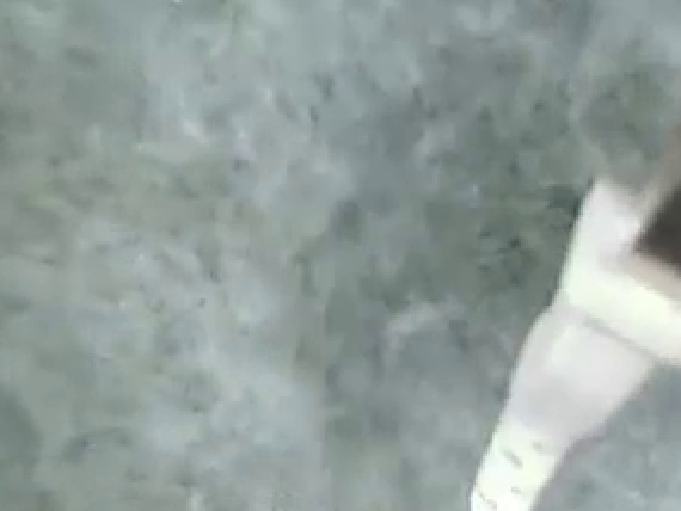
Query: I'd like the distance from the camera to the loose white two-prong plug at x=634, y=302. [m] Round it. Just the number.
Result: 0.10
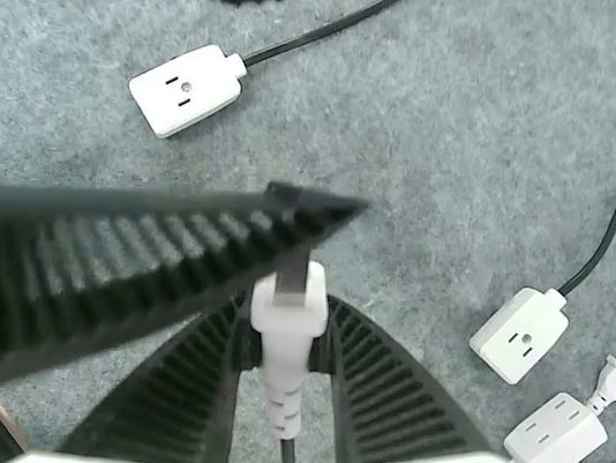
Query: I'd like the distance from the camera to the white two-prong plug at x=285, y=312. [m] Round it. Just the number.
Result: 0.12
